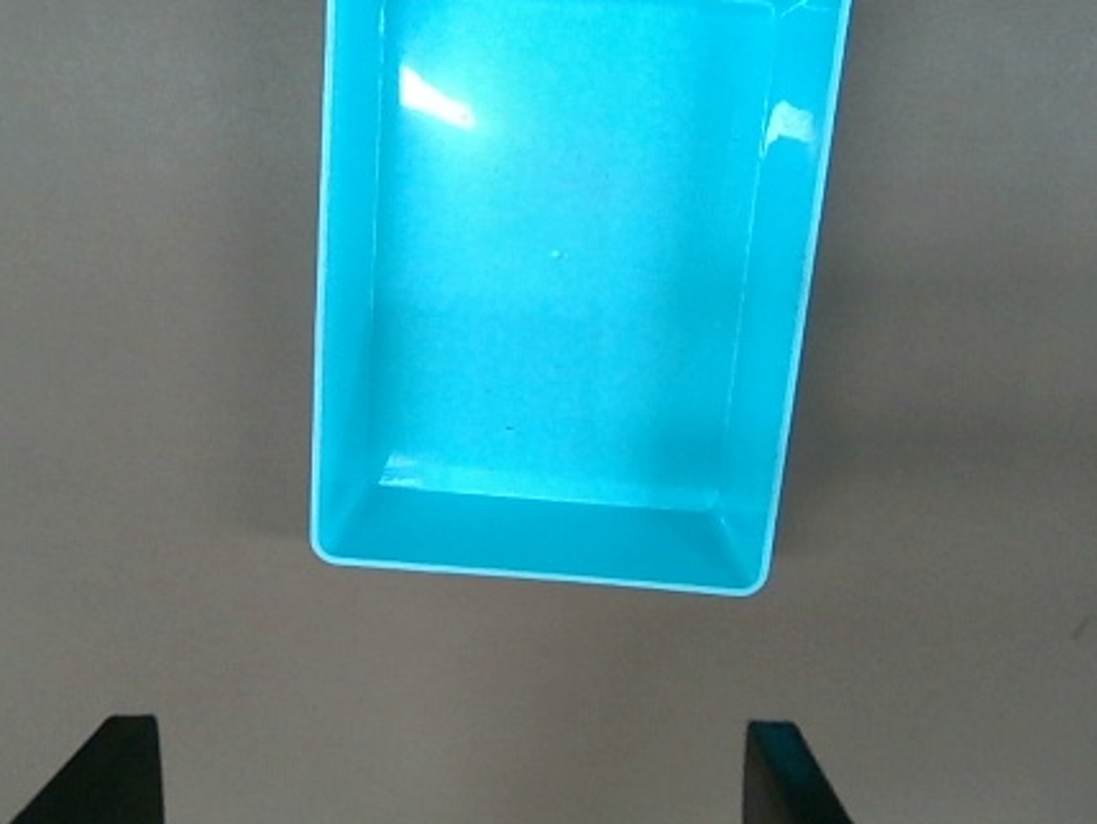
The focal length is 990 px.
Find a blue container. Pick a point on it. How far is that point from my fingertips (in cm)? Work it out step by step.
Where the fingertips would meet: pixel (452, 777), depth ≈ 16.4 cm
Blue container: pixel (576, 121), depth ≈ 56.9 cm
Forward = object depth - fingertip depth = 56.9 - 16.4 = 40.5 cm
Right of the fingertips ≈ 4.6 cm
Down from the fingertips ≈ -22.4 cm
Distance = √(forward² + right² + down²) = √(40.5² + 4.6² + (-22.4)²) = 46.5 cm
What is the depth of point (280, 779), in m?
0.676
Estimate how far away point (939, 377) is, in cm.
60.2
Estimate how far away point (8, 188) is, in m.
0.584
